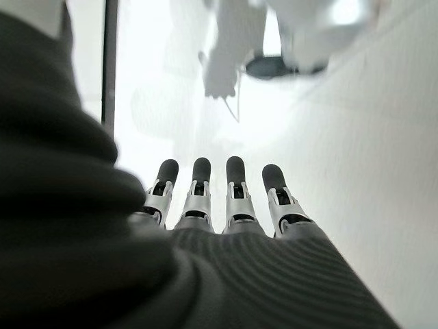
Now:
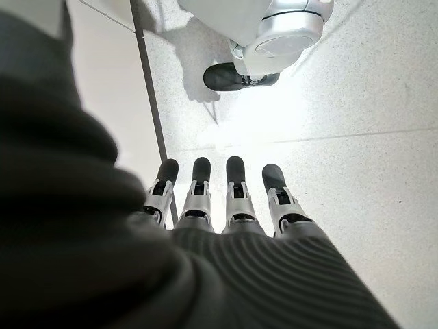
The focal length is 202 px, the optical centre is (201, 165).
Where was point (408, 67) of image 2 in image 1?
[380, 32]
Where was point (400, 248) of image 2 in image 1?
[321, 218]
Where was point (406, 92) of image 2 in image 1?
[370, 58]
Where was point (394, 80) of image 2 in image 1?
[363, 42]
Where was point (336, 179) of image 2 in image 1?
[282, 134]
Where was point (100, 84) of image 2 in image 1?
out of view
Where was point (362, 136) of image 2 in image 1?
[318, 94]
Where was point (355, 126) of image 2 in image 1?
[314, 81]
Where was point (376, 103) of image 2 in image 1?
[340, 62]
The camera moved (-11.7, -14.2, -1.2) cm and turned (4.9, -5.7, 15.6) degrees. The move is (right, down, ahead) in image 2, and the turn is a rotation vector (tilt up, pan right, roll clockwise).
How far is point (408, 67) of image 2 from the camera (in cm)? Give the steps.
Same point in image 1: (380, 32)
Lens distortion: too large to triangulate
Depth by eye: about 45.1 cm
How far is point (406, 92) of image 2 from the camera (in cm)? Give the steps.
Same point in image 1: (370, 58)
Lens distortion: small
Without the rotation = (370, 58) rotated by (-4.9, 5.7, -15.6) degrees = (362, 27)
Parallax in y = 27 - 92 = -65 px
Pixels from centre = 27 - 165 = -138 px
Depth = (focal length * move down - pixels from centre * move ahead) / parallax = (202 * (-14.2) - (-138) * (-1.2)) / (-65) = (-2868.4 - 165.6) / (-65) = -3034 / (-65) = 46.7 cm
